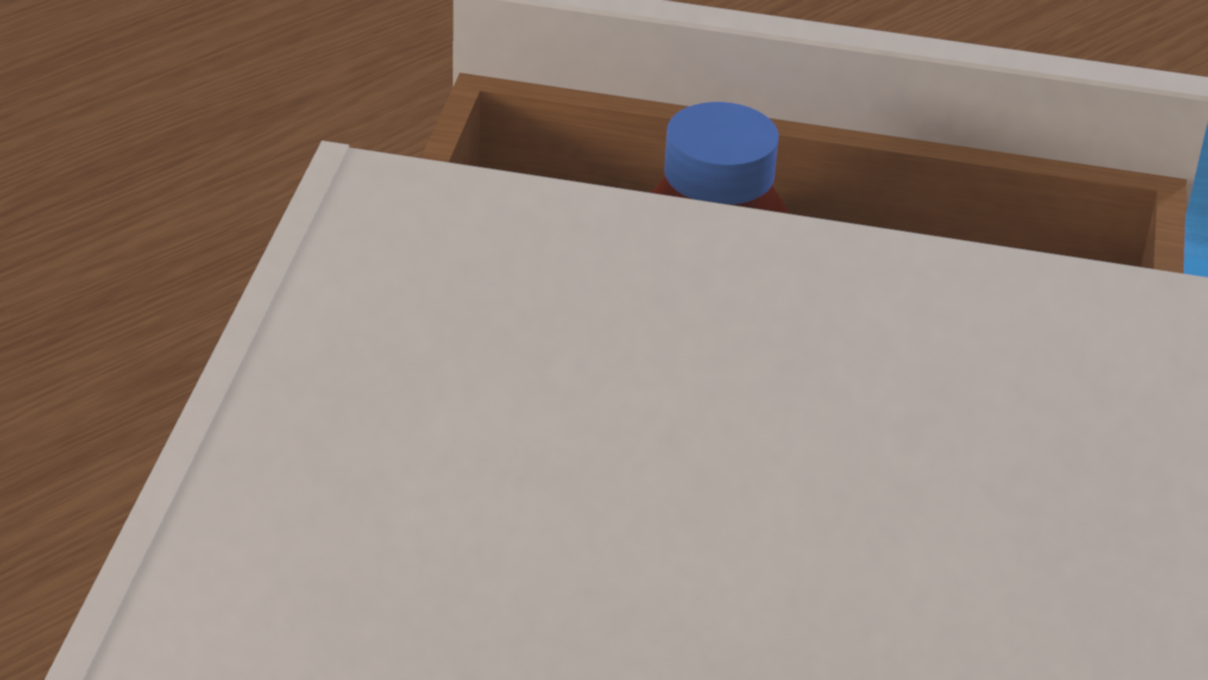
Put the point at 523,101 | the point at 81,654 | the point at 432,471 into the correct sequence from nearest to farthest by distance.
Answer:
the point at 81,654 < the point at 432,471 < the point at 523,101

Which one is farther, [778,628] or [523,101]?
[523,101]

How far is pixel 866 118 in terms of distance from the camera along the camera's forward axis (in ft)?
2.372

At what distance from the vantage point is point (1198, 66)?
291.8cm

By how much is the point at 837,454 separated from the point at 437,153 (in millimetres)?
194

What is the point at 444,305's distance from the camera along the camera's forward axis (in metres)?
0.596

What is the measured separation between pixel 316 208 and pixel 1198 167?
645mm

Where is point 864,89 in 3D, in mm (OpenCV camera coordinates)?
(74, -71, 717)

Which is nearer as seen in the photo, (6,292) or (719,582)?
(719,582)

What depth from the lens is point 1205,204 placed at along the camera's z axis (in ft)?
3.815

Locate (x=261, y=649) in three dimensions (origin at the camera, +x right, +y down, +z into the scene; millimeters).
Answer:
(-69, 62, 507)

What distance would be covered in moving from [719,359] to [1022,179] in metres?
0.168

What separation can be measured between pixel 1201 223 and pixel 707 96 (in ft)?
1.628

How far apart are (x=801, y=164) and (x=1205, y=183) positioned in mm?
490

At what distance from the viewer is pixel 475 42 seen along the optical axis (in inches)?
28.88

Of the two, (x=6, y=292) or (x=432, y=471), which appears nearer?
(x=432, y=471)

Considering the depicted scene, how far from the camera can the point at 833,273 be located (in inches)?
24.09

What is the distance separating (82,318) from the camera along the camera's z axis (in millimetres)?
2470

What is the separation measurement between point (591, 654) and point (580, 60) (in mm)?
264

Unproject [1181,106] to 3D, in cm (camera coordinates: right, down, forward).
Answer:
(16.0, -6.5, 70.0)

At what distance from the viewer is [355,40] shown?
2885 millimetres

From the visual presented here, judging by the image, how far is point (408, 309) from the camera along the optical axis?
59.4 cm

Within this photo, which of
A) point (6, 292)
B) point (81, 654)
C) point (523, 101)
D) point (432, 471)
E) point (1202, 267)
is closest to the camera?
point (81, 654)
